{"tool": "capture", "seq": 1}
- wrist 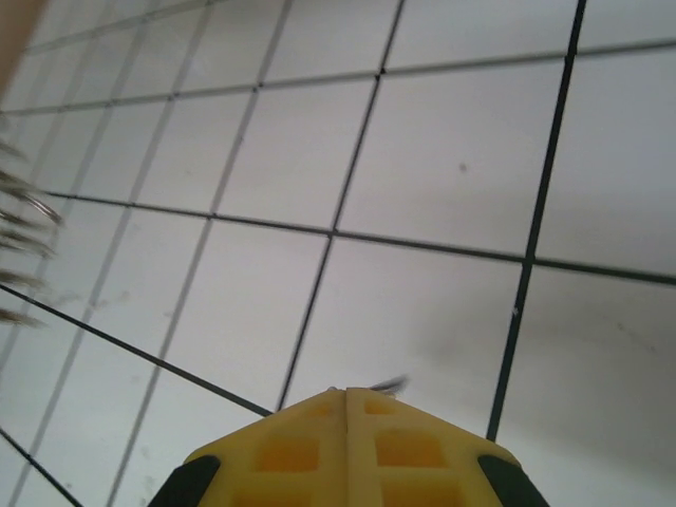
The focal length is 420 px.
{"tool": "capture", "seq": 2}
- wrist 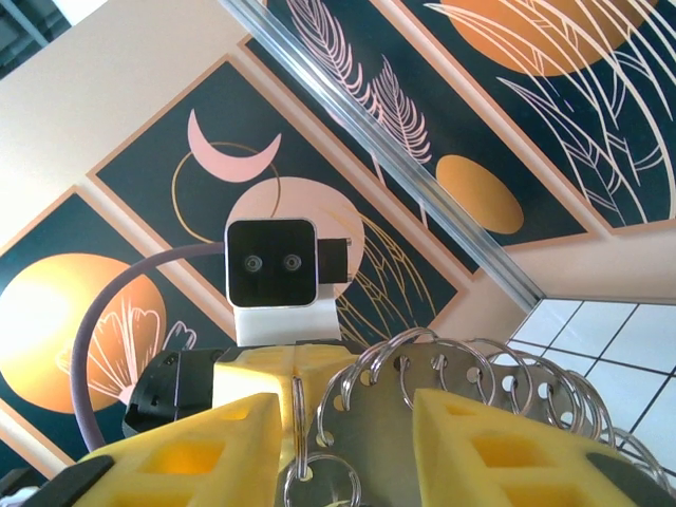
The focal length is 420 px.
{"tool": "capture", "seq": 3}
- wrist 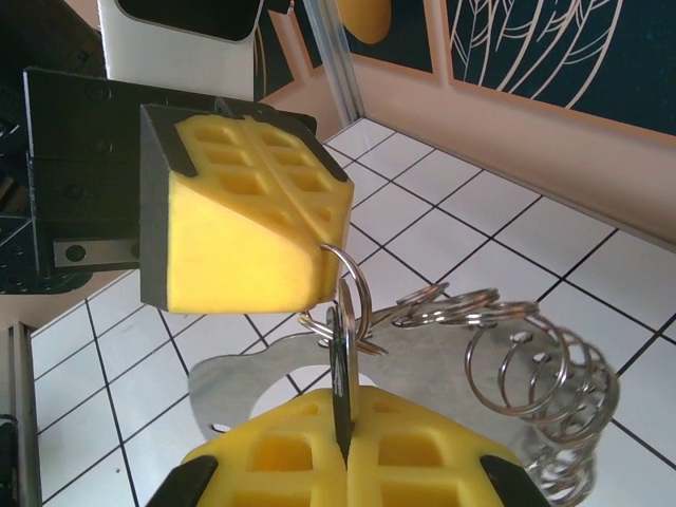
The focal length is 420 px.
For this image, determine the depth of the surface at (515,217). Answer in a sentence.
Looking through the camera, the surface at (515,217) is about 54.0 centimeters away.

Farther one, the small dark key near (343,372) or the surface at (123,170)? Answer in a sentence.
Measured from the camera, the farther of the small dark key near (343,372) and the surface at (123,170) is the surface at (123,170).

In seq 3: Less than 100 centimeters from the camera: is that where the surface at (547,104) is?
Yes

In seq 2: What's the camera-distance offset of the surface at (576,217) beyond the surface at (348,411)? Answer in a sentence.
The depth of the surface at (576,217) exceeds that of the surface at (348,411) by 45.5 centimeters.

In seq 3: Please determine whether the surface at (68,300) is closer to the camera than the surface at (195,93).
No

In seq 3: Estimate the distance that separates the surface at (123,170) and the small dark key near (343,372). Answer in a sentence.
distance from the surface at (123,170) to the small dark key near (343,372) is roughly 10.3 centimeters

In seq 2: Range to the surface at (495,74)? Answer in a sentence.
The camera is separated from the surface at (495,74) by 48.2 centimeters.

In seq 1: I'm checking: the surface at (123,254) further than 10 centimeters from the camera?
Yes

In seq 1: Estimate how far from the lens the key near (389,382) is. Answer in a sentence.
The z-distance from the camera to the key near (389,382) is 18.7 centimeters.

